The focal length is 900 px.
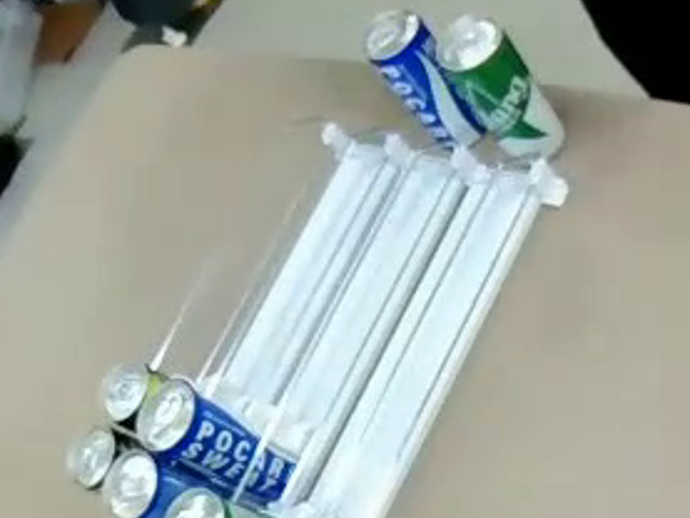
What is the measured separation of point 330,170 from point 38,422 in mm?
407

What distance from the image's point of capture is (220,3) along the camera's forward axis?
2861 millimetres

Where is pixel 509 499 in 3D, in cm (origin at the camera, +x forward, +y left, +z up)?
(59.5, -11.1, -16.2)

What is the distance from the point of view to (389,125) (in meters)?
0.829

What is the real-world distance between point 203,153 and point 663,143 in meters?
0.501

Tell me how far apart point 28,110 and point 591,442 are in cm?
309.0

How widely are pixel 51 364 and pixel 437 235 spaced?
47.1cm

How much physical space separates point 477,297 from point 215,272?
0.958 ft

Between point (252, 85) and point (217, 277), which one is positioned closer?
point (217, 277)

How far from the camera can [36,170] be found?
3.020 m

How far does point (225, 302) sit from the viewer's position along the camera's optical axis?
0.841 m

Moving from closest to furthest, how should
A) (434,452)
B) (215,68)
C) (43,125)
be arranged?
(434,452) → (215,68) → (43,125)

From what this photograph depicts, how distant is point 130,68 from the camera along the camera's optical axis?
3.787ft

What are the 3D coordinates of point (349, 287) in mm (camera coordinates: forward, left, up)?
(756, -4, -24)

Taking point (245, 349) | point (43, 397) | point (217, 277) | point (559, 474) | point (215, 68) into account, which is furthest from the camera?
point (215, 68)

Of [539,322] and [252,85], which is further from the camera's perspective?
[252,85]

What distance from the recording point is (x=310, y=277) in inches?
30.93

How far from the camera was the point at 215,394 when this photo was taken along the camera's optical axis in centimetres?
77.4

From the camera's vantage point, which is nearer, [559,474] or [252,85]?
[559,474]

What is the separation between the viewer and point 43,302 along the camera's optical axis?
1016mm

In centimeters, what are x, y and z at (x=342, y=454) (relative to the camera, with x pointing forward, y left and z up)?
(68.0, 0.2, -14.8)

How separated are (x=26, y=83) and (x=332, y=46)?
149.7cm

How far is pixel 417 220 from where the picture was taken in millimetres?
749
